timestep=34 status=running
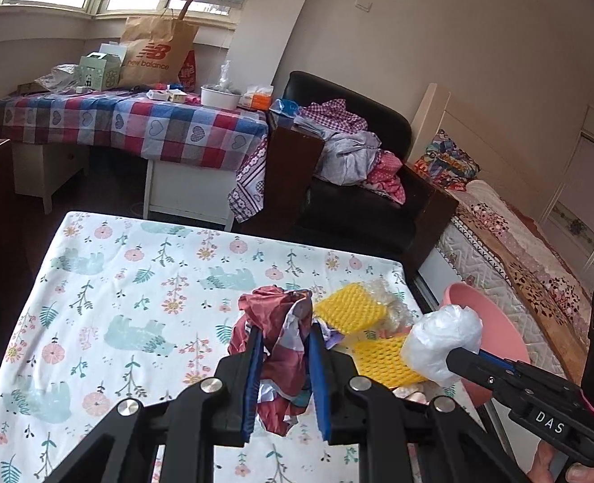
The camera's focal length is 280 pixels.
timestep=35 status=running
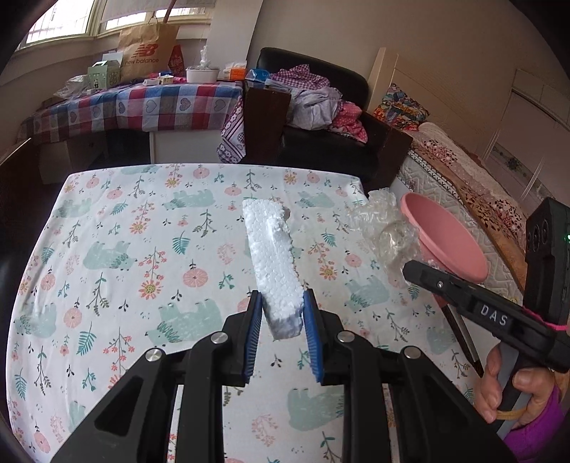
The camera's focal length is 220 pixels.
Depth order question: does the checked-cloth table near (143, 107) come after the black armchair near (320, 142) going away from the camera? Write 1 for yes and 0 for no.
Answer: 0
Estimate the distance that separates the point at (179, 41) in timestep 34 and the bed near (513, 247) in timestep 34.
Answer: Roughly 72.2 inches in a straight line.
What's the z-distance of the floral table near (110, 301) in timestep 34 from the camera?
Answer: Looks like 8.7 inches.
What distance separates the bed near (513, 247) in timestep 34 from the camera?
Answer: Roughly 41.2 inches from the viewpoint.
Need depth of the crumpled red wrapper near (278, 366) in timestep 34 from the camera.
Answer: Somewhere near 4.4 inches.
